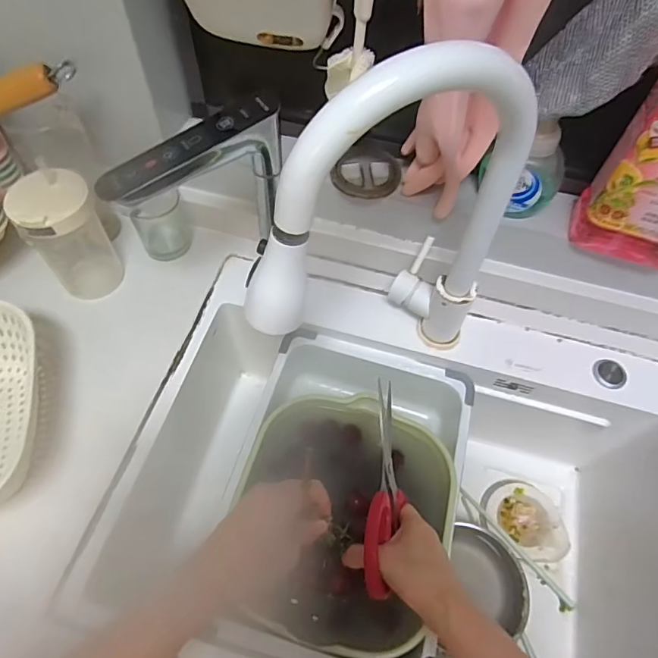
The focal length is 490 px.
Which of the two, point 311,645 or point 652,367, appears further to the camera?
point 652,367

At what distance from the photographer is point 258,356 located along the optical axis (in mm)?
798

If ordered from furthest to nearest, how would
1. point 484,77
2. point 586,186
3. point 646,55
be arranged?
point 586,186 > point 646,55 > point 484,77

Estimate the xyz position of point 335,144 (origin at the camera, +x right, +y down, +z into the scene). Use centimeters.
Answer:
(0.4, -11.1, 29.7)

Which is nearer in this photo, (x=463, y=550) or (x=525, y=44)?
(x=525, y=44)

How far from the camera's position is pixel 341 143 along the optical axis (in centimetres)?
29.8

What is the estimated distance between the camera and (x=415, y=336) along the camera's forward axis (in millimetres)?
626

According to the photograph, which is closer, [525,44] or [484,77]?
[484,77]

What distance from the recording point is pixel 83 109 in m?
0.565

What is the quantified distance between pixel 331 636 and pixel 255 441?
0.211 meters

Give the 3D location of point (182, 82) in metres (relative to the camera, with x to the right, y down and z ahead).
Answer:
(-0.175, -0.295, 0.591)

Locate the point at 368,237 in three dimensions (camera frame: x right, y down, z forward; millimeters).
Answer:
(51, -118, 638)

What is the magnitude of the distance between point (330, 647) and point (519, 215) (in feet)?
1.656

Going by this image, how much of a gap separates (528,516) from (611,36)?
0.604m

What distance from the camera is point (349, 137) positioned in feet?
0.974

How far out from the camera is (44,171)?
51.7 centimetres

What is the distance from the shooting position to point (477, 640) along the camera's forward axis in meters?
0.344

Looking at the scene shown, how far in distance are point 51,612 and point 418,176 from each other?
1.874 ft

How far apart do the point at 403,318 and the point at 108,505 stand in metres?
0.394

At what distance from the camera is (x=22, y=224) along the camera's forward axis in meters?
0.496

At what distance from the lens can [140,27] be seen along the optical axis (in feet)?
1.639

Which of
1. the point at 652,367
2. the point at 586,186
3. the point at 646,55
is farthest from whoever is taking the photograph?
the point at 652,367

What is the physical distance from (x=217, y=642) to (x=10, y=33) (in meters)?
0.748
